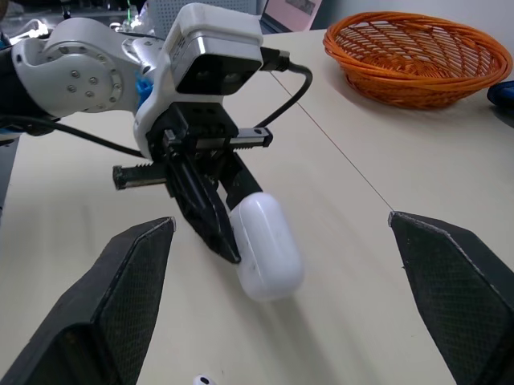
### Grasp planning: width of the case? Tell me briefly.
The case measures 2.7cm across.

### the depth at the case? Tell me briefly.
The case sits 15.0cm from the camera.

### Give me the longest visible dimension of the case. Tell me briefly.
The actual length of the case is close to 5.4cm.

